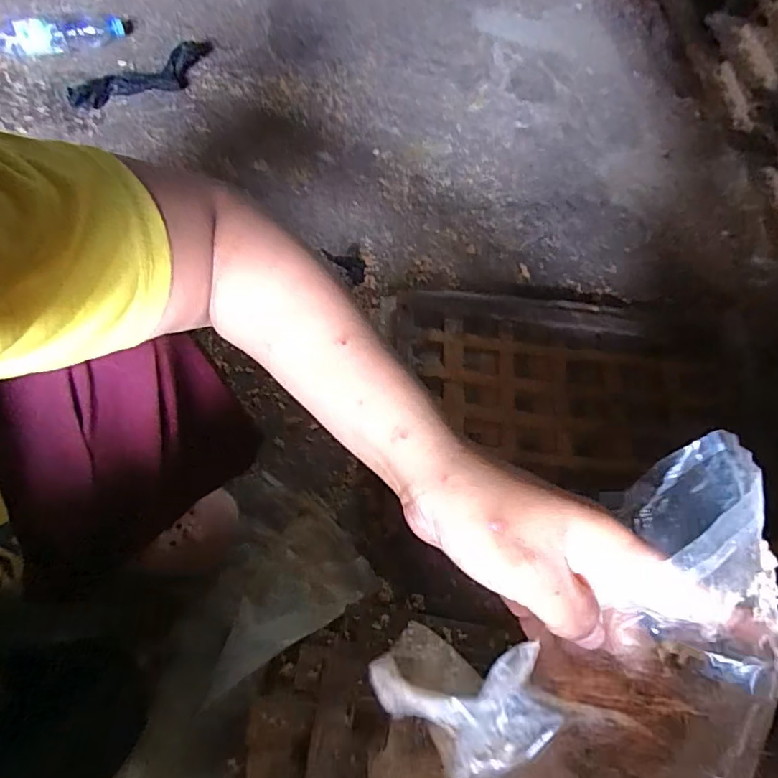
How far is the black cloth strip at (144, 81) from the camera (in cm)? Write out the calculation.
Endpoints: (70, 105), (214, 47)
Physical span: about 32.3 cm
Apparent span = sqrt((214 - 70)^2 + (105 - 47)^2) = 155 px
Focal length: about 540 px
Depth = focal length * physical span / apparent span = 540 * 32.3 / 155 = 112.5 cm
